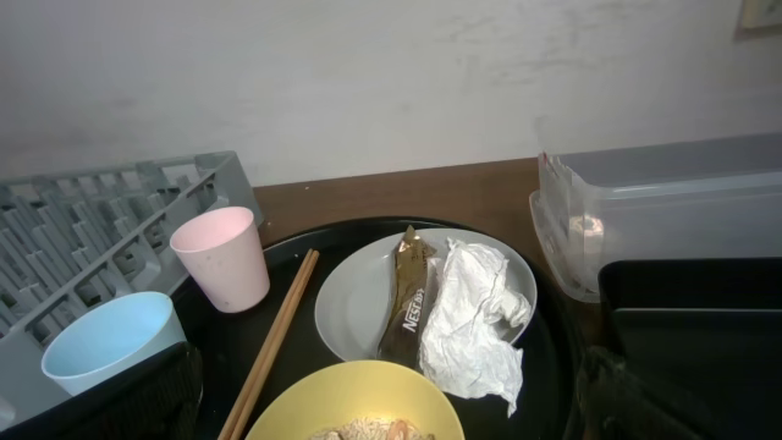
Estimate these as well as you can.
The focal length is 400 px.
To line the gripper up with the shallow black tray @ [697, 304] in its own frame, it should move 9.1in to the right and 4.3in down.
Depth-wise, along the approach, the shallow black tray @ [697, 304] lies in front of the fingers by 6.7in.
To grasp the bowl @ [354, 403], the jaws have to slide left.
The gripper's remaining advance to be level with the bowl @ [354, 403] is 4.6in.
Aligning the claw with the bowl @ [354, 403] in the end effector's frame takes 0.9in to the left and 5.9in down.
